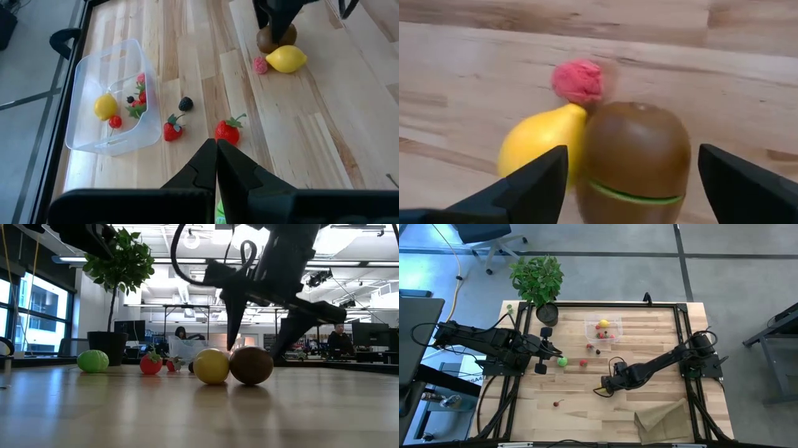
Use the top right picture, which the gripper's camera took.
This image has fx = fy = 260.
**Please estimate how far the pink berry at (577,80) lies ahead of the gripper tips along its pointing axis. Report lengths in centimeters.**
about 2.8 centimeters

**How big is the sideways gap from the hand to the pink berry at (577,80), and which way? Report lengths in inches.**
left: 1.1 inches

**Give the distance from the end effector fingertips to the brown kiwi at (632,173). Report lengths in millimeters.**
about 11 millimeters

